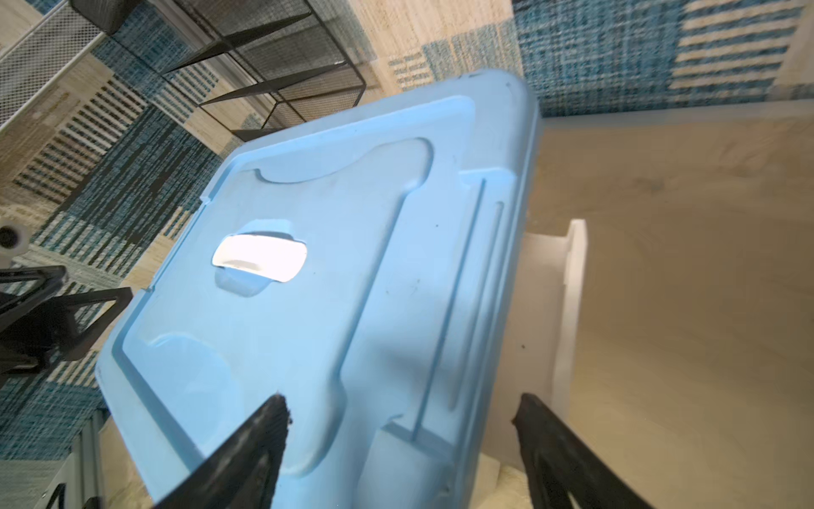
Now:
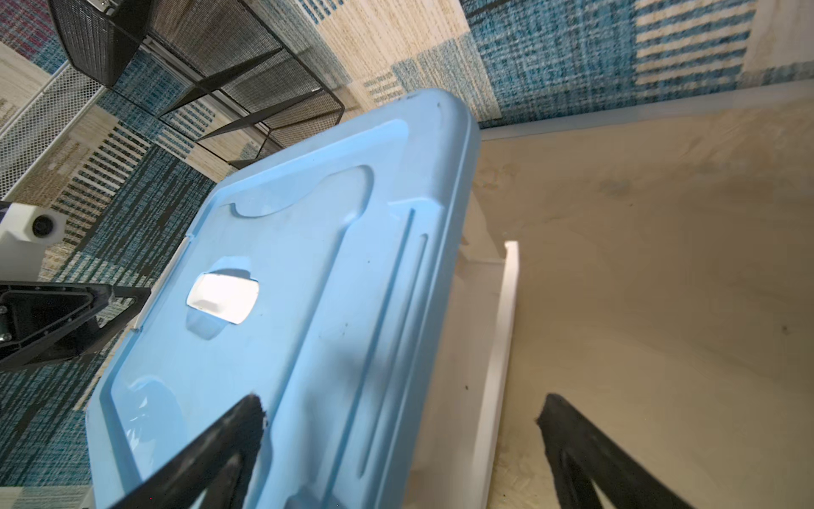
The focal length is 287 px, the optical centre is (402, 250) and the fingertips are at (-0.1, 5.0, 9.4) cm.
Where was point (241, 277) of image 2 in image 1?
[283, 238]
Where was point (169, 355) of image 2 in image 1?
[198, 312]
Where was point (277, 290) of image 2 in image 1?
[331, 250]
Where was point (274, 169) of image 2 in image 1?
[308, 137]
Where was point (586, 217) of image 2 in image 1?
[620, 211]
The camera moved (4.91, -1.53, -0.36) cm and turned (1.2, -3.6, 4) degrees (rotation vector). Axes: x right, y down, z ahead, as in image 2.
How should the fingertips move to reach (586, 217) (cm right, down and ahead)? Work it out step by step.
Same point in image 1: (620, 211)
Lens distortion: small
Without the rotation = (620, 211) rotated by (-1.2, 3.6, -4) degrees = (646, 199)
Disparity in x = 646 - 586 = 60 px
Pixels from centre = 646 - 402 = 244 px
Depth = (focal length * move right - pixels from centre * move ahead) / disparity = (287 * 4.91 - 244 * (-0.36)) / 60 = (1409.17 - (-87.84)) / 60 = 1497.01 / 60 = 25.0 cm
Right of the camera ≈ 16.1 cm
Down from the camera ≈ -2.7 cm
Offset = (right, down, depth) - fingertips = (16.1, -2.7, 25.0) - (-0.1, 5.0, 9.4) = (16.2, -7.7, 15.6) cm
Is that point where the fingertips would close? no
